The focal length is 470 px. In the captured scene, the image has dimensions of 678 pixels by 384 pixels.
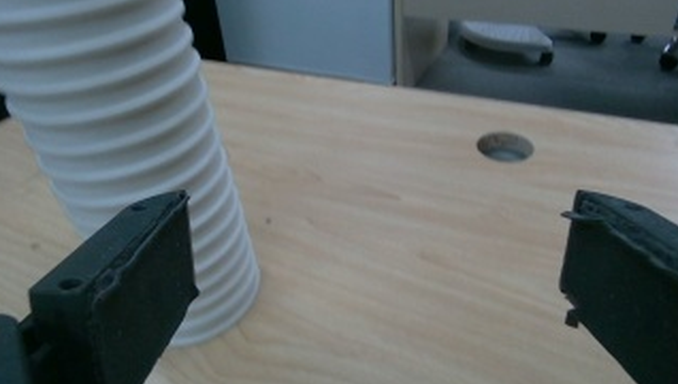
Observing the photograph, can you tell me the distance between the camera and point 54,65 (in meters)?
0.174

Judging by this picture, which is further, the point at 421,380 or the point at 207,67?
the point at 207,67

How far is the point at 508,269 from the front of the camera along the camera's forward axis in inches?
12.00

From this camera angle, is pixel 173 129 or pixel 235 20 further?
pixel 235 20

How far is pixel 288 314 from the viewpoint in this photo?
0.291 metres

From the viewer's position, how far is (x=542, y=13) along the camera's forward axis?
1.344 meters

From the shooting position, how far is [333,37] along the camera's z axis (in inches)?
66.32

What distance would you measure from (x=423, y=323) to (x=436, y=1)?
1.393 m

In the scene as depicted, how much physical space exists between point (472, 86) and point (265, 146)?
146.7cm

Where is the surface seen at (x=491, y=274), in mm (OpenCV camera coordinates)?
(99, 53, 303)

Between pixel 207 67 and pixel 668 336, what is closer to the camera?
pixel 668 336

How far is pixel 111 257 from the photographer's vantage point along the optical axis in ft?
0.233

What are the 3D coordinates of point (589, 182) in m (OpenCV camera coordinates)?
(0.200, -0.008, 0.368)

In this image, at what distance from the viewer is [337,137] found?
1.482 feet

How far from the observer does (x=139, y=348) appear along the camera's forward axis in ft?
0.247

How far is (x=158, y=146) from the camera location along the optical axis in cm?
20.6

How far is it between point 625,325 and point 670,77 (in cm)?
201.5

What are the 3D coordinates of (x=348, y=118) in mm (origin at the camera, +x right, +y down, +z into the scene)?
(10, -76, 480)

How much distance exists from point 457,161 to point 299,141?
151 mm

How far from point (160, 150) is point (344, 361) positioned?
0.151 meters

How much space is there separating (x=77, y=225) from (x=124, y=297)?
0.621ft

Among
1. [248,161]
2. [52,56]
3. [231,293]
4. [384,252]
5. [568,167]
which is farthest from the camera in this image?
[248,161]

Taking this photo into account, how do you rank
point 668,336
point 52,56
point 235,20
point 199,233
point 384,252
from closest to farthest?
point 668,336 → point 52,56 → point 199,233 → point 384,252 → point 235,20
